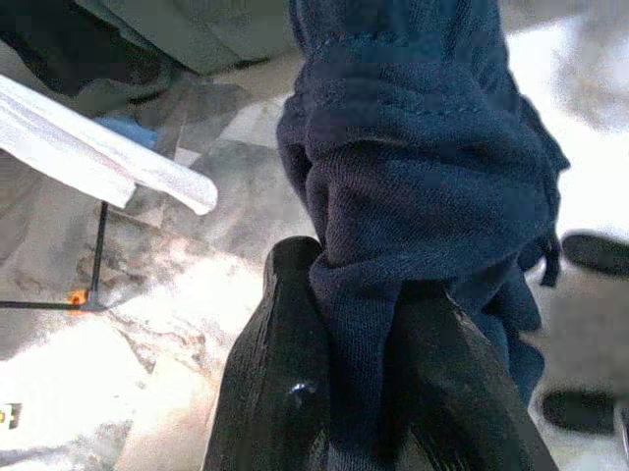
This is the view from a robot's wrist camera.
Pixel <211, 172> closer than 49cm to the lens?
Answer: no
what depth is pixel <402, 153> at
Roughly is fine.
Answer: 7cm
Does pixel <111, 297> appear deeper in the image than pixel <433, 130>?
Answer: yes
